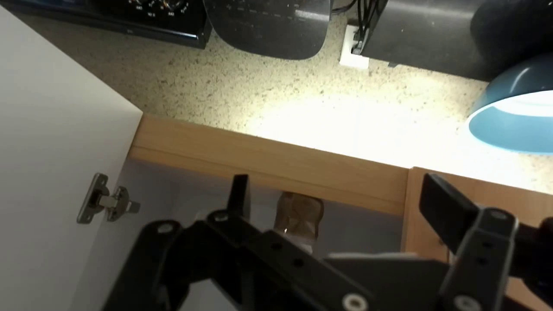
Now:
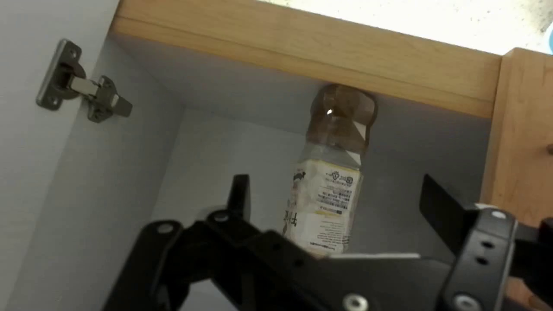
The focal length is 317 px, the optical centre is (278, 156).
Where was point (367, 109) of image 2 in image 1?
[315, 211]
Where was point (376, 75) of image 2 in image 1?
[321, 185]
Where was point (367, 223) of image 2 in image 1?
hidden
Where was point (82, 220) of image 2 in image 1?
[98, 300]
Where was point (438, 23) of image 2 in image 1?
[386, 113]
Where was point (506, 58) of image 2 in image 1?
[410, 171]
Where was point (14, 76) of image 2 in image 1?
[66, 208]
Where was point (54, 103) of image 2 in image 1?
[88, 218]
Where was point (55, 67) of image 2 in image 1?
[91, 194]
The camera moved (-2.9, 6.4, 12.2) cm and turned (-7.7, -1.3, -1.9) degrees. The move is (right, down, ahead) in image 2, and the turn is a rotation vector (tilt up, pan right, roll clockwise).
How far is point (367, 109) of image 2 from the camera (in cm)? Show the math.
Same point in image 1: (315, 211)
Lens distortion: small
Without the rotation = (315, 211) rotated by (7.7, 1.3, 1.9) degrees = (321, 169)
Parallax in y = 169 - 109 = 60 px
Pixels from centre = 169 - 156 = 13 px
Depth = (focal length · move down - pixels from centre · move ahead) / parallax = (317 · 6.4 - 13 · 12.2) / 60 = (2028.8 - 158.6) / 60 = 1870.2 / 60 = 31.2 cm
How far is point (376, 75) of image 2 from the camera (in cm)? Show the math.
Same point in image 1: (321, 185)
Lens distortion: small
Without the rotation = (321, 185) rotated by (7.7, 1.3, 1.9) degrees = (328, 144)
Parallax in y = 144 - 75 = 69 px
Pixels from centre = 144 - 156 = -12 px
Depth = (focal length · move down - pixels from centre · move ahead) / parallax = (317 · 6.4 - (-12) · 12.2) / 69 = (2028.8 - (-146.4)) / 69 = 2175.2 / 69 = 31.5 cm
